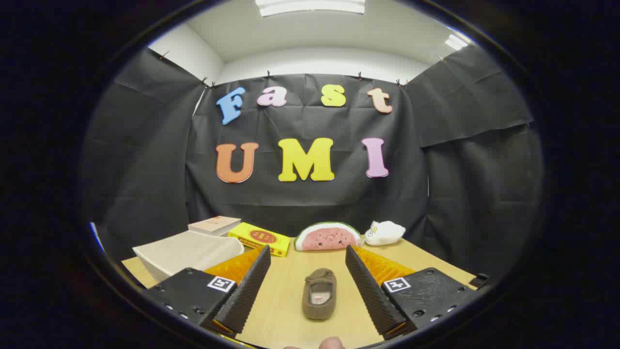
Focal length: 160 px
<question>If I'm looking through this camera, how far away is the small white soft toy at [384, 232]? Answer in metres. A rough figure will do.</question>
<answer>0.62 metres</answer>
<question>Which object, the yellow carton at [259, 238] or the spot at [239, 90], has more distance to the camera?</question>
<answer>the spot at [239, 90]</answer>
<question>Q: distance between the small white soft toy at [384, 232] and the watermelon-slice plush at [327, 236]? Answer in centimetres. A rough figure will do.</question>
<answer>26 centimetres</answer>
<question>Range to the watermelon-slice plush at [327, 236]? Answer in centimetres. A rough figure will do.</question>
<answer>62 centimetres</answer>
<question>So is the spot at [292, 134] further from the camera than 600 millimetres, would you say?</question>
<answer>yes</answer>
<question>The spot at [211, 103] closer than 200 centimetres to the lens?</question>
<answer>yes</answer>
